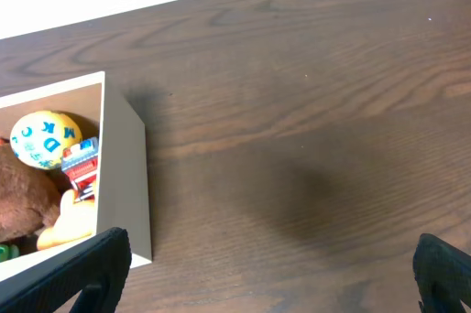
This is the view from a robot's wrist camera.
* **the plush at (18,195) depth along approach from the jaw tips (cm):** 16.6
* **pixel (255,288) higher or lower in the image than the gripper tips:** lower
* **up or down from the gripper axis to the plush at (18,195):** down
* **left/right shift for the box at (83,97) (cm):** 20.8 to the left
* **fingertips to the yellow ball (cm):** 30.8
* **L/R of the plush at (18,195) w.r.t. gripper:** left
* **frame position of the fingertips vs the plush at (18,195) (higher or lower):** lower
